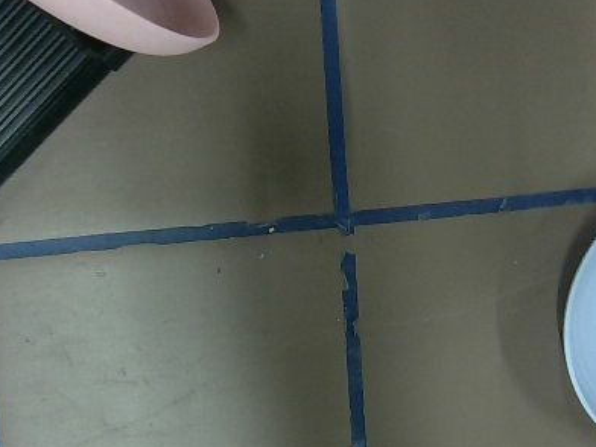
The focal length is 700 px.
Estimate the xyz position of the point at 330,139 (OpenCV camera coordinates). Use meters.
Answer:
(0.021, -0.054, 0.456)

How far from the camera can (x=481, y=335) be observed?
48.2 cm

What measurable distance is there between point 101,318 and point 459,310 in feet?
0.781

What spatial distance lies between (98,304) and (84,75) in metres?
0.142

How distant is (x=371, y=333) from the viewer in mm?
471

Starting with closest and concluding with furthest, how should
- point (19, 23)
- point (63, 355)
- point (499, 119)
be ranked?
1. point (19, 23)
2. point (63, 355)
3. point (499, 119)

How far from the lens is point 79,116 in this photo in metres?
0.431

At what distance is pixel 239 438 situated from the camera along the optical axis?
0.464m

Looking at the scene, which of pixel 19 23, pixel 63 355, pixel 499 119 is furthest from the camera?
pixel 499 119

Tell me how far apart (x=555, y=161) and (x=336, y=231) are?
15.3cm

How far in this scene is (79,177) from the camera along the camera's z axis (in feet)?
1.425

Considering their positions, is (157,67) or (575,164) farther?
(575,164)

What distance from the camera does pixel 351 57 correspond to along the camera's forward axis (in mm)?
454

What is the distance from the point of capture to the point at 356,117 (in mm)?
458

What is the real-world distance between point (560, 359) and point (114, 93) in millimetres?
346

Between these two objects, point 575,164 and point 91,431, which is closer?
point 91,431

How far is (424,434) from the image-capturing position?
0.483 m

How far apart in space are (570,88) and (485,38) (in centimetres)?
6.6

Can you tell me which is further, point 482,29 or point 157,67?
point 482,29

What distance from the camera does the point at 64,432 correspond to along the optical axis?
1.466 feet

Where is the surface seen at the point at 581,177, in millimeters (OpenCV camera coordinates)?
(189, -30, 483)

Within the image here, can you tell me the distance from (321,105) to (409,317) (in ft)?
0.496

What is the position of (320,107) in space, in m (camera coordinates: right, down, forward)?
(0.014, -0.073, 0.454)
